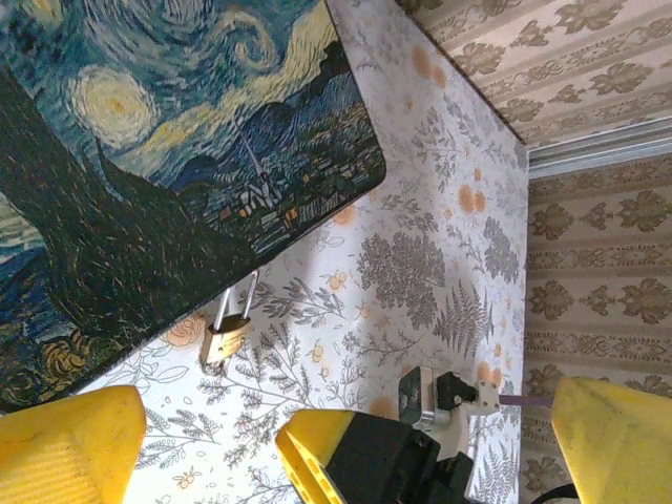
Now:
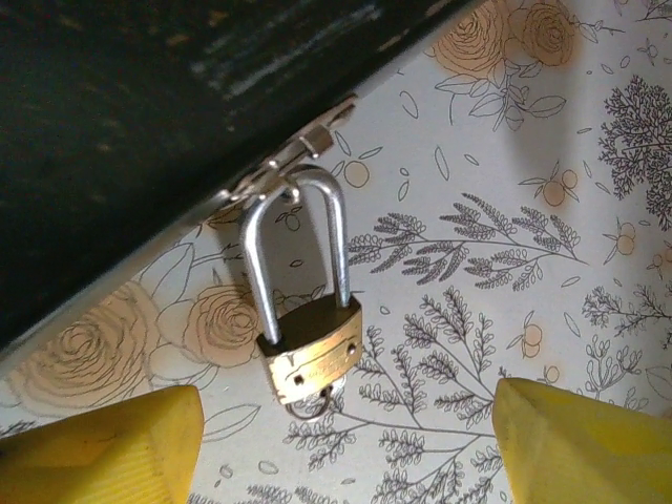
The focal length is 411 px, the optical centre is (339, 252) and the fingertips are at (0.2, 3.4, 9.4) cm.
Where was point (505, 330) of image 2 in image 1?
[306, 346]
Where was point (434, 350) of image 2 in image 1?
[272, 351]
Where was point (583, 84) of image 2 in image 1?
[352, 234]
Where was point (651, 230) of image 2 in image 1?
[377, 307]
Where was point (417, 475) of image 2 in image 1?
[256, 415]
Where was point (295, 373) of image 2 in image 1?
[220, 345]
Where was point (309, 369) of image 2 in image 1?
[226, 344]
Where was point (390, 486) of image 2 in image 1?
[243, 419]
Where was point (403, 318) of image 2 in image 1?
[260, 333]
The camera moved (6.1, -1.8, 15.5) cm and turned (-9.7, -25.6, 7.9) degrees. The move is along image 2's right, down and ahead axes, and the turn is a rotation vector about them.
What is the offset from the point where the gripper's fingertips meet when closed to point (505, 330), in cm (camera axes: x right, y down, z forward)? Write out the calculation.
Same point in image 1: (306, 346)
Lens distortion: small
With the camera's turn undone = (306, 346) rotated by (9.7, 25.6, -7.9) degrees = (505, 269)
Disparity in y = 269 − 330 = -61 px
Pixels from centre = 269 − 252 = 17 px
Depth = (focal length × move down − pixels from centre × move ahead) ÷ disparity = (411 × (-1.8) − 17 × 15.5) ÷ (-61) = (-739.8 − 263.5) ÷ (-61) = -1003.3 ÷ (-61) = 16.4 cm
Right of the camera = (x − centre x) × depth ÷ focal length = (505 − 339) × 16.4 ÷ 411 = 6.6 cm
Down from the camera = (y − centre y) × depth ÷ focal length = (330 − 252) × 16.4 ÷ 411 = 3.1 cm
From the fingertips = (right, down, depth) − fingertips = (6.6, 3.1, 16.4) − (0.2, 3.4, 9.4) = (6.4, -0.3, 7.0) cm
Between the fingers? no
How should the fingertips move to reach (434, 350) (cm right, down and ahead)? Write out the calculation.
Same point in image 1: (272, 351)
Lens distortion: small
With the camera's turn undone = (272, 351) rotated by (9.7, 25.6, -7.9) degrees = (468, 276)
Disparity in y = 276 − 350 = -74 px
Pixels from centre = 276 − 252 = 24 px
Depth = (focal length × move down − pixels from centre × move ahead) ÷ disparity = (411 × (-1.8) − 24 × 15.5) ÷ (-74) = (-739.8 − 372) ÷ (-74) = -1111.8 ÷ (-74) = 15.0 cm
Right of the camera = (x − centre x) × depth ÷ focal length = (434 − 339) × 15.0 ÷ 411 = 3.5 cm
Down from the camera = (y − centre y) × depth ÷ focal length = (350 − 252) × 15.0 ÷ 411 = 3.6 cm
From the fingertips = (right, down, depth) − fingertips = (3.5, 3.6, 15.0) − (0.2, 3.4, 9.4) = (3.3, 0.2, 5.6) cm
Between the fingers? no
